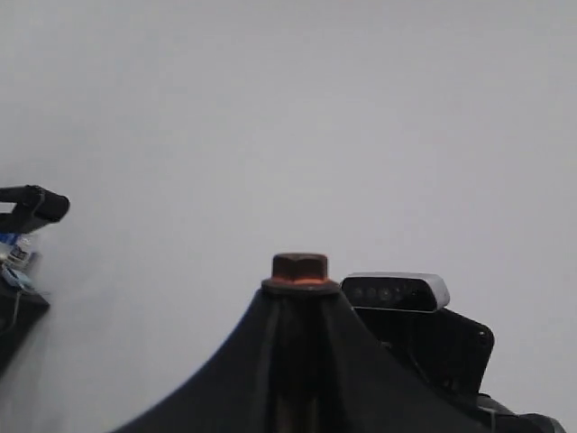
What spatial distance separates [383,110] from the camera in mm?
647

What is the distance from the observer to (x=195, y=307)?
60.2 cm

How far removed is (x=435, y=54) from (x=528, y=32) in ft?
0.44

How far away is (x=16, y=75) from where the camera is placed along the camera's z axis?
737 mm

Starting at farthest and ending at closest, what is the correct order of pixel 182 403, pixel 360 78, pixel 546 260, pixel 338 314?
pixel 360 78 → pixel 546 260 → pixel 338 314 → pixel 182 403

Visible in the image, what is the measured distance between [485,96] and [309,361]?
2.019ft

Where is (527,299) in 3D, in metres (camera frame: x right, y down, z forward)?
(0.296, 0.127, 0.558)

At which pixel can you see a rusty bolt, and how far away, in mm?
(299, 269), 120 mm

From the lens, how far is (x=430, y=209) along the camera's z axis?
60.2 centimetres

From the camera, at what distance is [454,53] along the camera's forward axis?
656 millimetres

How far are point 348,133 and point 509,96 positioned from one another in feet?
0.75

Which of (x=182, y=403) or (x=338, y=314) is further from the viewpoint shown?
(x=338, y=314)

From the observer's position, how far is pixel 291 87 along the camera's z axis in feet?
2.21

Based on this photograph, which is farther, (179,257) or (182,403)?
(179,257)

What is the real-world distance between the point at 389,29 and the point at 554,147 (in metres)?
0.29

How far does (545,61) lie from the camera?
2.086 ft

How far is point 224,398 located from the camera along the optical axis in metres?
0.07

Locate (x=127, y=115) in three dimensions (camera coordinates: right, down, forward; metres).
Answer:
(-0.250, -0.126, 0.693)
